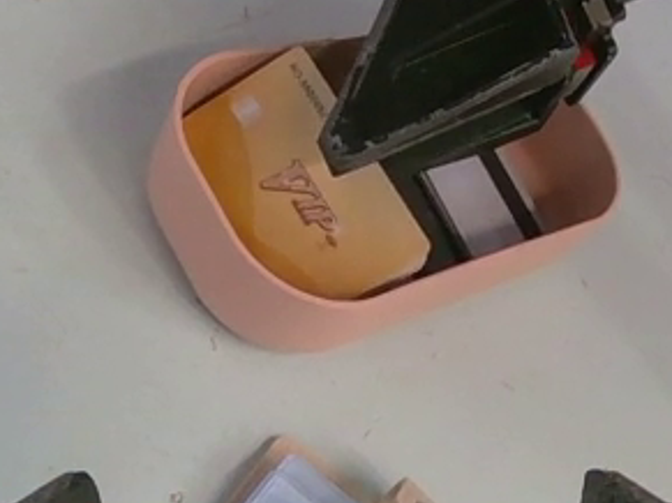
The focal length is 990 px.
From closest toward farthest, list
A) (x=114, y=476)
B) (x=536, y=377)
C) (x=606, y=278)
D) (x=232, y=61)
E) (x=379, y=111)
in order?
1. (x=114, y=476)
2. (x=379, y=111)
3. (x=232, y=61)
4. (x=536, y=377)
5. (x=606, y=278)

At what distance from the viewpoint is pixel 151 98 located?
14.79 inches

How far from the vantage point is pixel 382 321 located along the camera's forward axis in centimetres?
34.5

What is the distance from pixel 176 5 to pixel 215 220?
0.430 ft

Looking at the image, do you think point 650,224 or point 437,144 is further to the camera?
point 650,224

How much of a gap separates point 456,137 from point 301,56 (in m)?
0.062

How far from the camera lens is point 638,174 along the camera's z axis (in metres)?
0.492

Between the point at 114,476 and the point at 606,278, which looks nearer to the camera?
the point at 114,476

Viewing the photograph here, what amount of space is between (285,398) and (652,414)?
17.0cm

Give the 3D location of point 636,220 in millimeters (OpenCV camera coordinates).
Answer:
(142, -14, 474)

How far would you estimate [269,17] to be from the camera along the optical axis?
429mm

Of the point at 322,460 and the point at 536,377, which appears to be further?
the point at 536,377

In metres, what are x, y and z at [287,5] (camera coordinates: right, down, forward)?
(-0.020, -0.103, 0.437)

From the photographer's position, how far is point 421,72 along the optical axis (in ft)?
1.031

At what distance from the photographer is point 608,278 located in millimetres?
443

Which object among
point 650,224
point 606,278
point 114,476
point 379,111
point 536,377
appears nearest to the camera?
point 114,476

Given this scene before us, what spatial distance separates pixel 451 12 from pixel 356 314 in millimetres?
98

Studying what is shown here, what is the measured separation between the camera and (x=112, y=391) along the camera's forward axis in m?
0.306

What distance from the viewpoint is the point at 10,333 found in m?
0.301

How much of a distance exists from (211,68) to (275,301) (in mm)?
86

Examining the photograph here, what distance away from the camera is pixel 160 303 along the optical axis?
1.085 feet

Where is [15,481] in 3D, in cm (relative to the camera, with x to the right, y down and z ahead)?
(-9.1, 6.6, 27.7)
